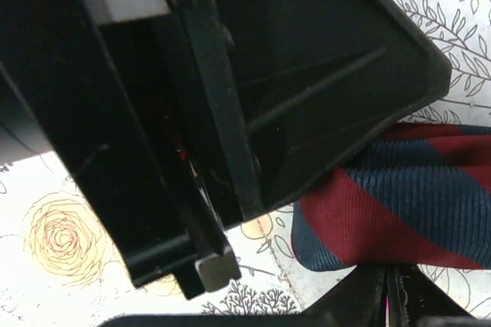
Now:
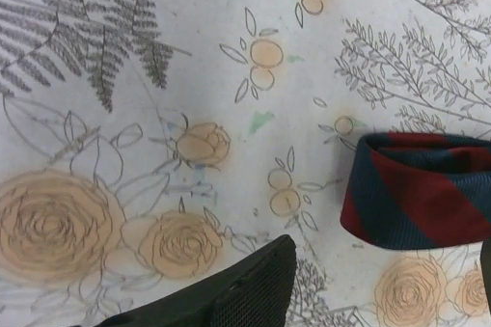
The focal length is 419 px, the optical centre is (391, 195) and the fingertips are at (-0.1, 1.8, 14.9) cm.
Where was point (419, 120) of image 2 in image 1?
[424, 119]
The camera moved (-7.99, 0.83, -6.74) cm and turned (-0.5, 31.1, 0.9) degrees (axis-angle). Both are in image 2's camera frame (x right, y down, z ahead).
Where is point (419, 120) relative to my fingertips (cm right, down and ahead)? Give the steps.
In image 1: (424, 119)
Lens distortion: small
Without the rotation = (424, 119) rotated by (0.5, -31.1, -0.9) degrees = (180, 107)
Shift in x = 180 - 419 = -239 px
Pixels from centre = 180 - 391 = -211 px
Depth = (focal length * move right - pixels from centre * move ahead) / shift = (419 * (-7.99) - (-211) * (-6.74)) / (-239) = (-3347.81 - 1422.14) / (-239) = -4769.95 / (-239) = 20.0 cm
Right of the camera = (x - centre x) * depth / focal length = (419 - 391) * 20.0 / 419 = 1.3 cm
Down from the camera = (y - centre y) * depth / focal length = (120 - 195) * 20.0 / 419 = -3.6 cm
Offset = (right, down, depth) - fingertips = (1.3, -3.6, 20.0) - (-0.1, 1.8, 14.9) = (1.4, -5.4, 5.1) cm
Is that point where the fingertips would close? no
